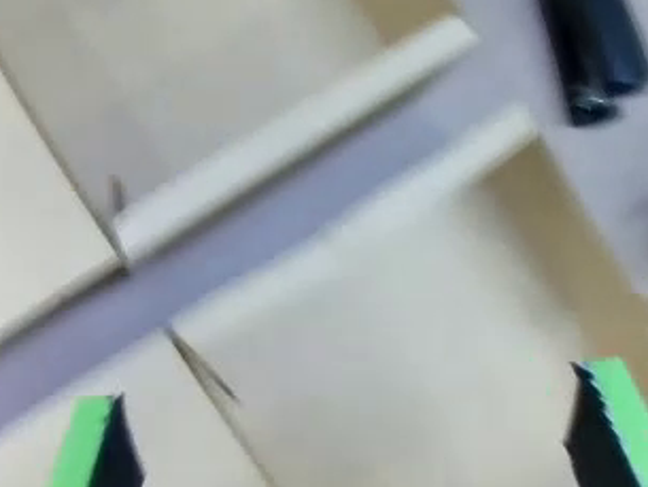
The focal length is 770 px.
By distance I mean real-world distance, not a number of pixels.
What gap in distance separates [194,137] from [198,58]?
43 mm

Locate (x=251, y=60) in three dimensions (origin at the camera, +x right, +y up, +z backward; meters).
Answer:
(-0.038, 0.096, -0.397)

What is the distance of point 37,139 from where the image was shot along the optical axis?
0.958ft

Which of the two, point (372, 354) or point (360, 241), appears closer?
point (360, 241)

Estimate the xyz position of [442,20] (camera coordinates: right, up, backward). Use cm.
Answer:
(5.5, 10.3, -34.3)

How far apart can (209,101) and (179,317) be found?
112mm

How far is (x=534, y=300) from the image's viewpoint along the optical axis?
411 millimetres

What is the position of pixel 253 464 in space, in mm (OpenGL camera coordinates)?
(-27, -87, -294)

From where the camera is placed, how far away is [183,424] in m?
0.29

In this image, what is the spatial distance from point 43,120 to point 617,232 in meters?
0.32

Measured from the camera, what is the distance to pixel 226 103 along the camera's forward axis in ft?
1.29

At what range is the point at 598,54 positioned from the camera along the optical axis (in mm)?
388

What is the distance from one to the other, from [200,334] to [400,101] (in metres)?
0.15

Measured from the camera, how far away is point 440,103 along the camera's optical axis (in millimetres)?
416

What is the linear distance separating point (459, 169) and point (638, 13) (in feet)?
0.73

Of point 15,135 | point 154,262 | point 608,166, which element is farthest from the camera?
point 608,166

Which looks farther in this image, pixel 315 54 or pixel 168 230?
pixel 315 54

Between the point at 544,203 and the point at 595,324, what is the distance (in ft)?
0.25

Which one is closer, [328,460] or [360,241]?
[360,241]

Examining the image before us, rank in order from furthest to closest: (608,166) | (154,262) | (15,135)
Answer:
(608,166), (154,262), (15,135)

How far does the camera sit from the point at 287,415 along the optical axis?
0.38 m

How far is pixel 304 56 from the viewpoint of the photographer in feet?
1.32

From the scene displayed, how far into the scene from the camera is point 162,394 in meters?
0.29
